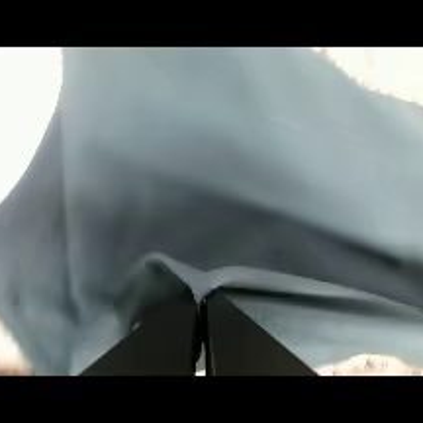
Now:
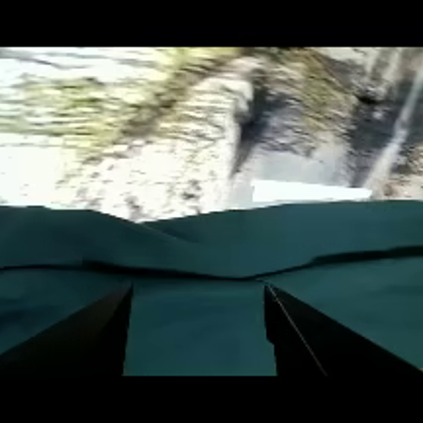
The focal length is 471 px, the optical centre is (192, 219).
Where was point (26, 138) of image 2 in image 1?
out of view
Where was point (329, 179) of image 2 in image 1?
out of view
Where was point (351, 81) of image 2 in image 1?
out of view
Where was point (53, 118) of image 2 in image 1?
out of view
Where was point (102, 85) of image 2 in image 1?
out of view
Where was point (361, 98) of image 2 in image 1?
out of view
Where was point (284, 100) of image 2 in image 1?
out of view
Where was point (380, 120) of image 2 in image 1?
out of view
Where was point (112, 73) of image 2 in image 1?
out of view
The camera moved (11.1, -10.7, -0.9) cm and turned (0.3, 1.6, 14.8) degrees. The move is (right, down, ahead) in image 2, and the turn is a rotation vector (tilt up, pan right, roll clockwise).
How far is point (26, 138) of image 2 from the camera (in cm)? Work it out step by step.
Match in image 1: out of view, so can't triangulate
Estimated depth ~ 24.6 cm
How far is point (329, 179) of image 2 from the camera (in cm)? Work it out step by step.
Match in image 1: out of view, so can't triangulate
Estimated depth ~ 34.1 cm
